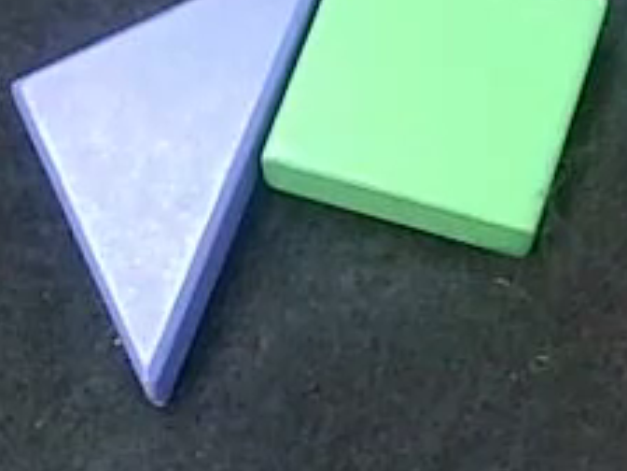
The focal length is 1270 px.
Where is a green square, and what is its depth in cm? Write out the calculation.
Location: (432, 88)
Edge pixels: (302, 53), (568, 129)
Size in the image = √((568 - 302)² + (129 - 53)²) = 277 px
Actual size ≈ 3.6 cm
Depth = focal length · actual size / size in the image = 1270 · 3.6 / 277 = 16.5 cm
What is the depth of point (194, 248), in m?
0.168
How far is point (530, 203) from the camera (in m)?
0.163
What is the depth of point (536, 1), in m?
0.169
